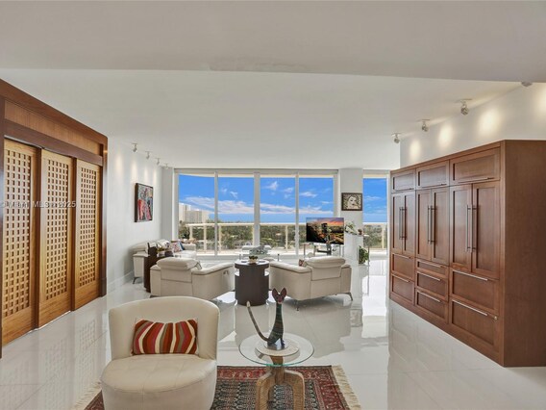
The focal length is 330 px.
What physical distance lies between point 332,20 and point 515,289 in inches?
118

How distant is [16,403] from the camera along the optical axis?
2378 millimetres

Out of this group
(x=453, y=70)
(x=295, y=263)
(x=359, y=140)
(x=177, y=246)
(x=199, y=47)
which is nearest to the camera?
(x=199, y=47)

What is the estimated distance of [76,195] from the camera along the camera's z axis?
470 centimetres

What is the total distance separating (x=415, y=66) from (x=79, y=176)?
182 inches

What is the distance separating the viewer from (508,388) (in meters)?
2.79

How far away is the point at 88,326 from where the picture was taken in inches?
158

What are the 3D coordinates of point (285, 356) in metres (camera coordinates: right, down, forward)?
(0.09, 1.04, 2.24)

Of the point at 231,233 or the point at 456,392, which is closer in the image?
the point at 456,392

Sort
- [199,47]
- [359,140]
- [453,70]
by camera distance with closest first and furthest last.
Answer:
[199,47]
[453,70]
[359,140]

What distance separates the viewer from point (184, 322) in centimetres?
245

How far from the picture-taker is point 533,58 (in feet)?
7.35

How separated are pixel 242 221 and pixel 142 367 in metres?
7.79

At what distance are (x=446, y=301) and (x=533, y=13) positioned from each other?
3.19 metres

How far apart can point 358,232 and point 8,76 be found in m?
8.45

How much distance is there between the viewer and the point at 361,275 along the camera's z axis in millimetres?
7487

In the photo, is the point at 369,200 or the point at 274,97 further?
the point at 369,200

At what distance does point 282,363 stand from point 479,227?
264cm

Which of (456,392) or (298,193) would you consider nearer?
(456,392)

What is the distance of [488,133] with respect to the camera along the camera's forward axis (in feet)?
12.8

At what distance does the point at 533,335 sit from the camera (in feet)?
10.4

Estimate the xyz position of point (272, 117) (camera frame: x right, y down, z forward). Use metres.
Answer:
(-0.01, -1.18, 4.43)

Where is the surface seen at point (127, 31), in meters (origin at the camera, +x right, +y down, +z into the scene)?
(-0.83, -0.99, 1.82)
